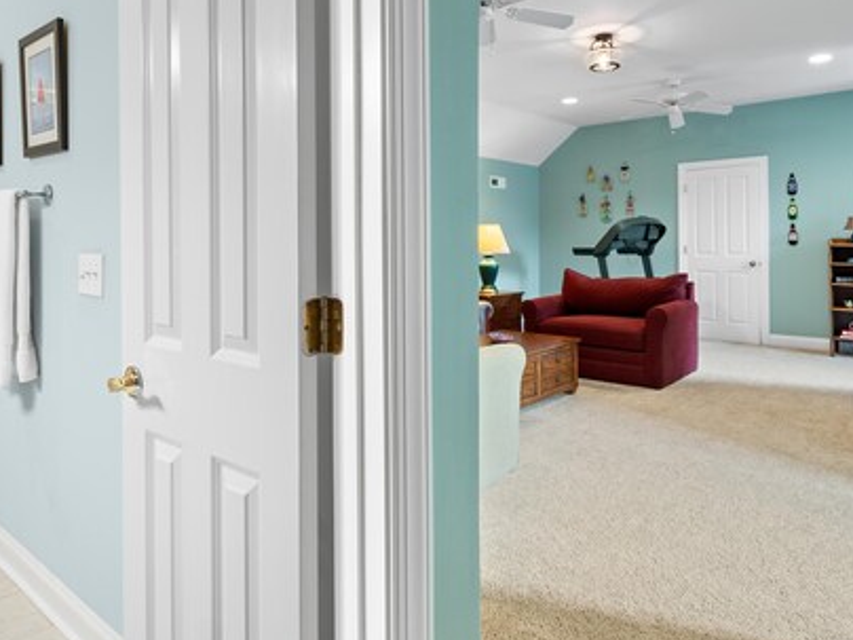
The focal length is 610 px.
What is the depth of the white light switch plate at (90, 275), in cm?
163.1
